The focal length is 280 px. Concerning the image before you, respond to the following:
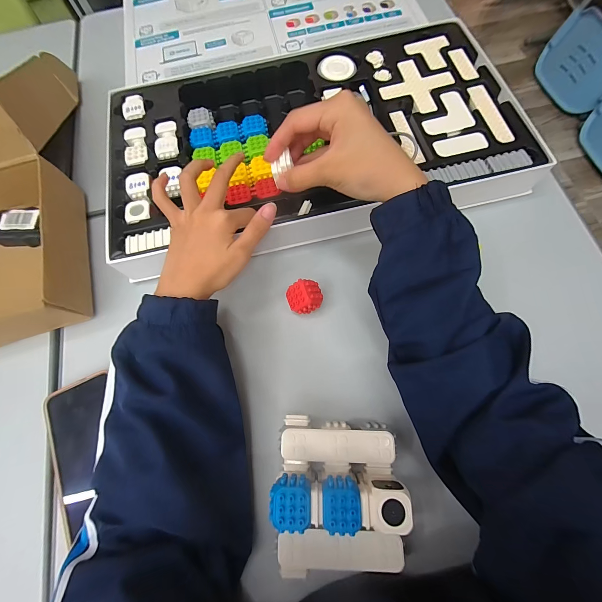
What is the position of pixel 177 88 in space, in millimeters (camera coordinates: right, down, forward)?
(-181, -309, 403)

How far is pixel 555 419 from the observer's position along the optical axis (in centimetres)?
21.1

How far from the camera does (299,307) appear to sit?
12.45 inches

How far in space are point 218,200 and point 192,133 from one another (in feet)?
0.593

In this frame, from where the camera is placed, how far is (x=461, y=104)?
14.58 inches

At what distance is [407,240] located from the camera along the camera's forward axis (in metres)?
0.219

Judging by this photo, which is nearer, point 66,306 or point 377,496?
point 377,496

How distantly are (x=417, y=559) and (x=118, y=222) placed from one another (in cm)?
48.2

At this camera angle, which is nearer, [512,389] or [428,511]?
[512,389]

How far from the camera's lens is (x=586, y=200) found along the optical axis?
109.4 cm

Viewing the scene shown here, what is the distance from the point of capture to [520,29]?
1.292 metres

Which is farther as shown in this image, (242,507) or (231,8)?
(231,8)

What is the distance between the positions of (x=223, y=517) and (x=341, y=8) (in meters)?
0.787

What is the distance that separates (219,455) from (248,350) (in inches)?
4.53

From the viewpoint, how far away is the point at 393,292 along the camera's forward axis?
0.231 m

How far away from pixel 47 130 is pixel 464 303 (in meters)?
0.549

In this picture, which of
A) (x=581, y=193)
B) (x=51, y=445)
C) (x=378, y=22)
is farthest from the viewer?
(x=581, y=193)

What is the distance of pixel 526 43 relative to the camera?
129.8 cm

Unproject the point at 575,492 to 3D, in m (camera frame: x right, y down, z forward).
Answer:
(0.177, 0.124, 0.178)

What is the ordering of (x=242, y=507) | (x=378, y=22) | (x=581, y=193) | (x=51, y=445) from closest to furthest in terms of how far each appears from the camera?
(x=242, y=507), (x=51, y=445), (x=378, y=22), (x=581, y=193)

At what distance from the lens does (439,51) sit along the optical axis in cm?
40.2

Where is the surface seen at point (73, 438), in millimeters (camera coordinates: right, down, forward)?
(-247, 149, 299)

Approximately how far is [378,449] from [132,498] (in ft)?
0.692
